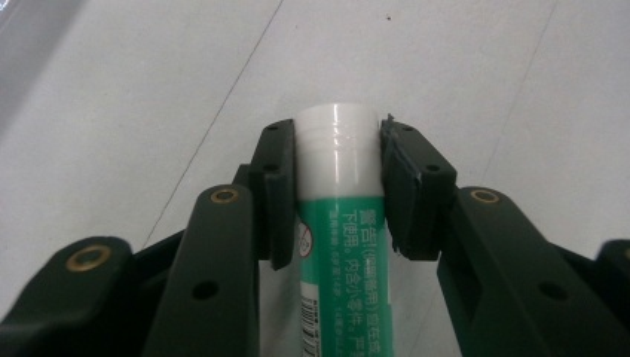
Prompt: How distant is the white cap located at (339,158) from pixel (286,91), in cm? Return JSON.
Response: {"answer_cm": 4.1}

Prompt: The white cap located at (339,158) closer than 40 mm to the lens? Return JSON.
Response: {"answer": false}

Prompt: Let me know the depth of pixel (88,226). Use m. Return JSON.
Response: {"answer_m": 0.105}

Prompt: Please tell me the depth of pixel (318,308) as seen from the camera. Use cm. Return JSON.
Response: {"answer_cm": 7.8}

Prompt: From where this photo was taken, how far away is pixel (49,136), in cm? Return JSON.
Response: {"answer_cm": 10.8}

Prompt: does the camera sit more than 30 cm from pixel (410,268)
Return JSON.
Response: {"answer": false}

